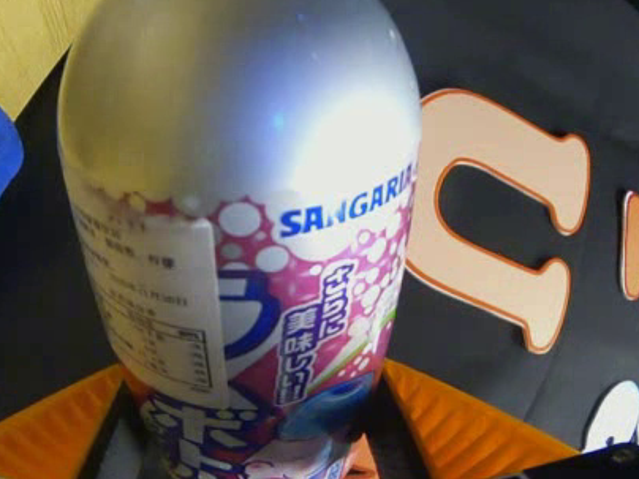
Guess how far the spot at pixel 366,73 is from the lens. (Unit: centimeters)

7.1 cm

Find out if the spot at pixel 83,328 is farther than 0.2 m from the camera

yes

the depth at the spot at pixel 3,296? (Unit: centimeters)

43.1 cm

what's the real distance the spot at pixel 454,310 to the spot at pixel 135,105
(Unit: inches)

18.5 in

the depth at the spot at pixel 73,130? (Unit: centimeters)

7.2 cm

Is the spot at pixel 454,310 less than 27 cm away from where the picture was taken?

no

